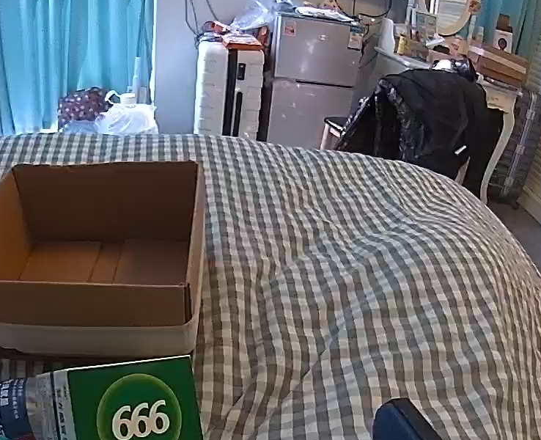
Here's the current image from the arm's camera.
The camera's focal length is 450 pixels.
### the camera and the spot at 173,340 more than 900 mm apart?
No

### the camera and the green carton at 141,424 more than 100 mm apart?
Yes

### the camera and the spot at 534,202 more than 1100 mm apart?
Yes

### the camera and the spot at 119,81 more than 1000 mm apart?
Yes

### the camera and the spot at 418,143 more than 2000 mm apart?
No

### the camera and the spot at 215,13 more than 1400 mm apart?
Yes

